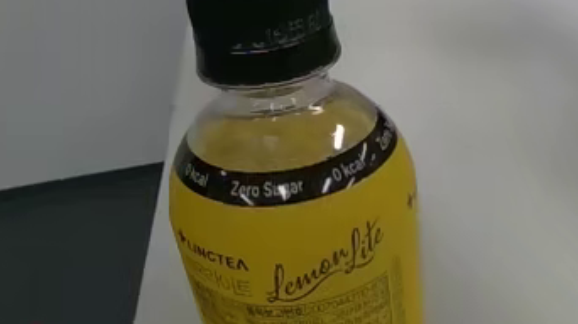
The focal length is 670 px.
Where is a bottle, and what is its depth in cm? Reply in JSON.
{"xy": [294, 225], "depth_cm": 14.3}
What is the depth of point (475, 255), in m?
0.372
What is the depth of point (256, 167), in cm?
14.3
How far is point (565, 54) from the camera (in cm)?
58.1
